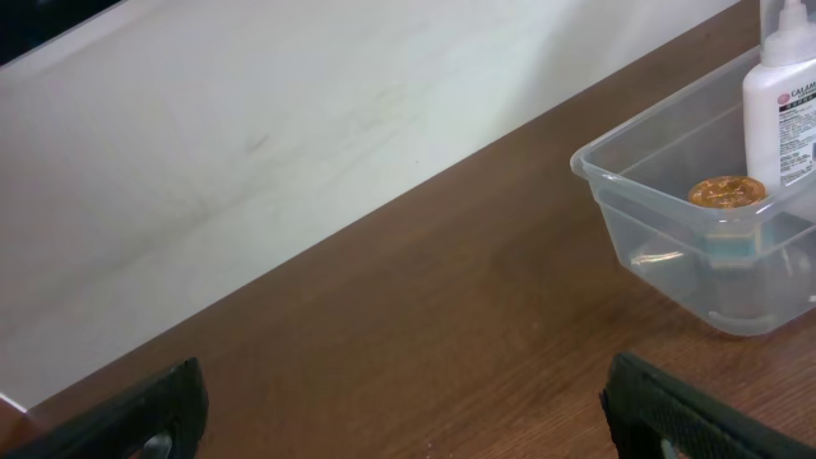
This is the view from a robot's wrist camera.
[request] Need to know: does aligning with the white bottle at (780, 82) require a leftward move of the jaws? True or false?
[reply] false
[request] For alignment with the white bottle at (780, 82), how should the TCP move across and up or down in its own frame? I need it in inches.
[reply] right 9.3 in / up 1.7 in
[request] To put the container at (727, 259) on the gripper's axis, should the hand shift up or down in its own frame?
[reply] down
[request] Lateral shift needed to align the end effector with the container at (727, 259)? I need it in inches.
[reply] right 6.4 in
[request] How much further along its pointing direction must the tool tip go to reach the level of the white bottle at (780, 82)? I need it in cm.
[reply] roughly 20.4 cm
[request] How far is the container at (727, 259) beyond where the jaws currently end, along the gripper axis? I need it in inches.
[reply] roughly 4.4 in
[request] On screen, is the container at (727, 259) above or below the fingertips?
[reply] above
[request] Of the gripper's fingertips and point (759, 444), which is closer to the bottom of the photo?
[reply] point (759, 444)
